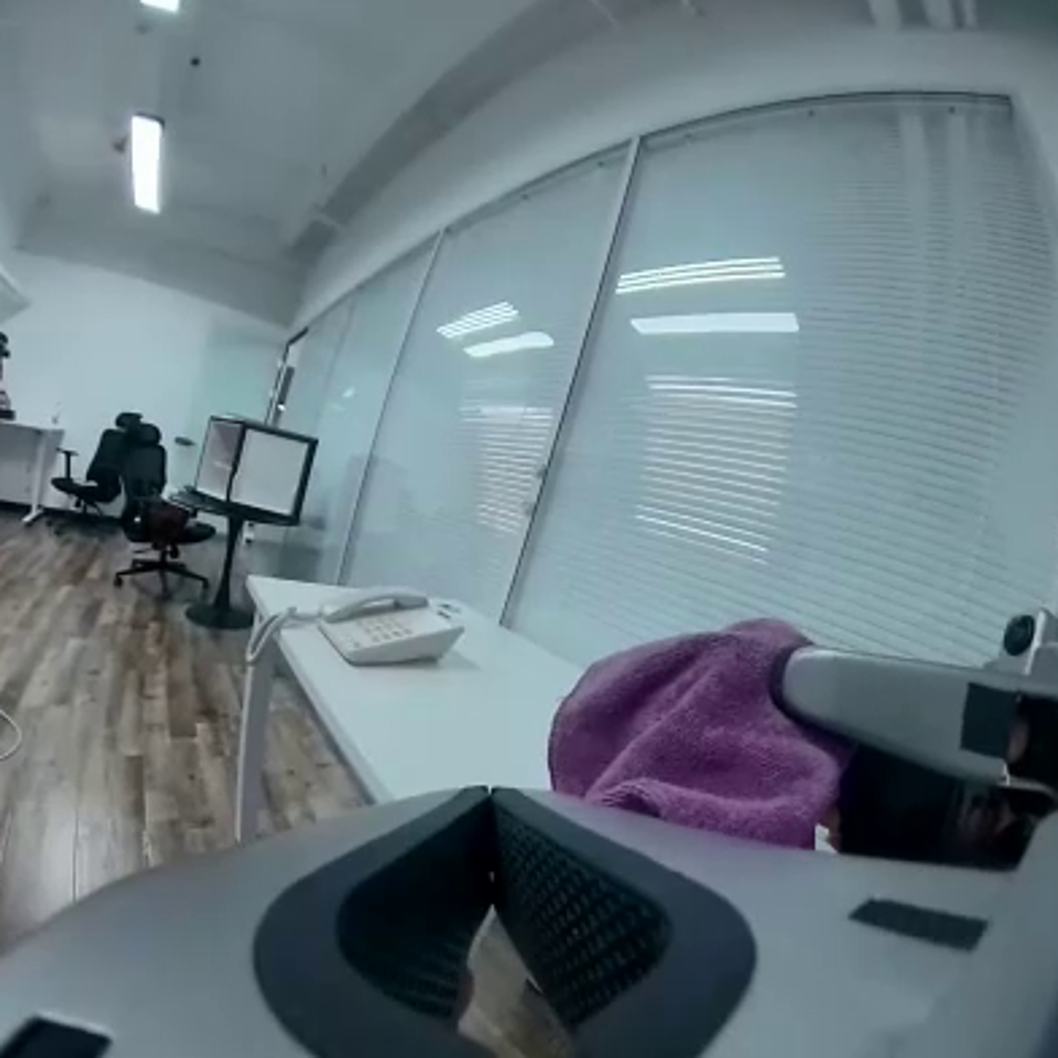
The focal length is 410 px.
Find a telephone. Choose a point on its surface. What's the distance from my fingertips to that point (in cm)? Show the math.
Where the fingertips would meet: at (517, 775), depth ≈ 11.0 cm
Telephone: at (392, 622), depth ≈ 67.4 cm
Forward = object depth - fingertip depth = 67.4 - 11.0 = 56.4 cm
Right of the fingertips ≈ -17.0 cm
Down from the fingertips ≈ 0.5 cm
Straight-line distance = √(forward² + right² + down²) = √(56.4² + (-17.0)² + 0.5²) = 58.9 cm
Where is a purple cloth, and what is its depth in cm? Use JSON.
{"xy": [673, 727], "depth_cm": 12.9}
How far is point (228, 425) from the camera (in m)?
1.961
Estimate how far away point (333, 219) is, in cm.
265.8
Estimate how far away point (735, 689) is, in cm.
12.5
